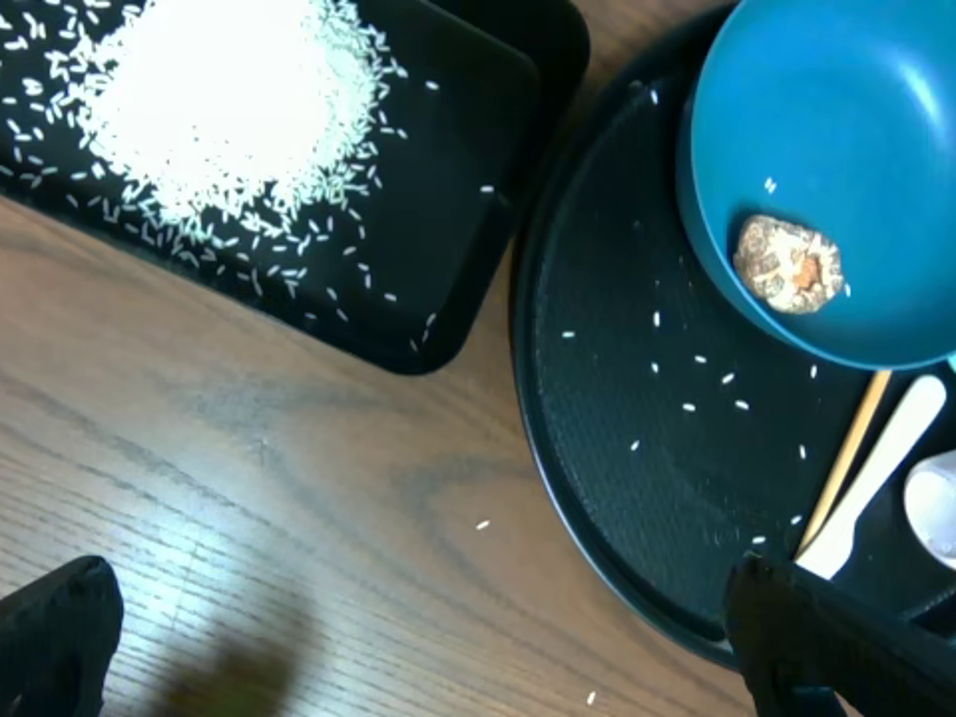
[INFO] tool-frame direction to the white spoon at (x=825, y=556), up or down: Down.
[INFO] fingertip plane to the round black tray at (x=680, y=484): 20.1cm.
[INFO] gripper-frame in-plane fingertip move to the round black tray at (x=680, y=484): 13.2cm to the right and 13.3cm down.
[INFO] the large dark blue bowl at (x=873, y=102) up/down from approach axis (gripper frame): 4.5cm up.
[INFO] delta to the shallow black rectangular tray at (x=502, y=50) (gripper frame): 3.9cm to the right, 6.9cm up and 28.8cm forward.
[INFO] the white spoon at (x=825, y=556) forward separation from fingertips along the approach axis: 19.0cm.
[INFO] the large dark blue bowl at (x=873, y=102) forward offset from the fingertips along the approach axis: 30.3cm.
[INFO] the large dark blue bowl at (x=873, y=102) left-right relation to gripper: Right.
